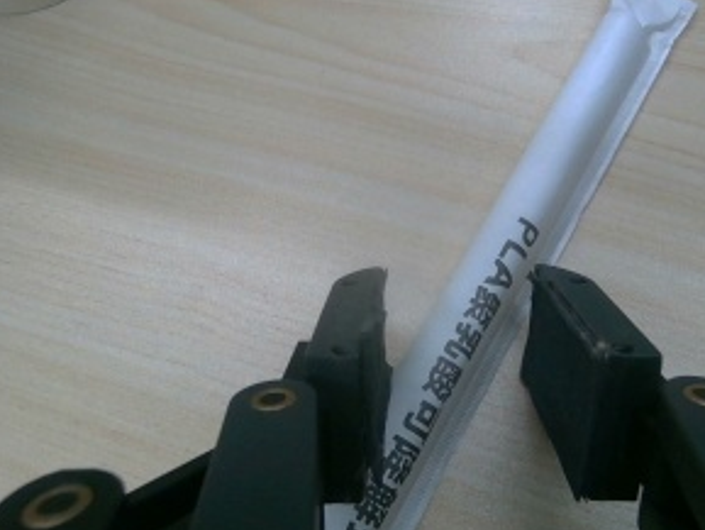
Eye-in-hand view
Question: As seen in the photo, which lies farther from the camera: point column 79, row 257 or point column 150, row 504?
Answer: Between point column 79, row 257 and point column 150, row 504, the greater distance from the camera belongs to point column 79, row 257.

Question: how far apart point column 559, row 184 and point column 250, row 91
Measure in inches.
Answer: As the crow flies, point column 559, row 184 to point column 250, row 91 is 3.5 in.

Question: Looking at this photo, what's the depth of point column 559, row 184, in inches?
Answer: Relative to the camera, point column 559, row 184 sits at a depth of 4.7 in.

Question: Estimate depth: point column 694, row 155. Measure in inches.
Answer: The range from the camera to point column 694, row 155 is 4.9 in.

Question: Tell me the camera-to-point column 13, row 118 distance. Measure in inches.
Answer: The z-distance from the camera to point column 13, row 118 is 6.4 in.

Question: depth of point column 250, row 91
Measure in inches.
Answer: Point column 250, row 91 has a depth from the camera of 6.1 in.

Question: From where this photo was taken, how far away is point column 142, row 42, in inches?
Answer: The camera is separated from point column 142, row 42 by 6.6 in.

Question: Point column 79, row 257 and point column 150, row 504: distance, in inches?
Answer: The distance of point column 79, row 257 from point column 150, row 504 is about 3.8 in.

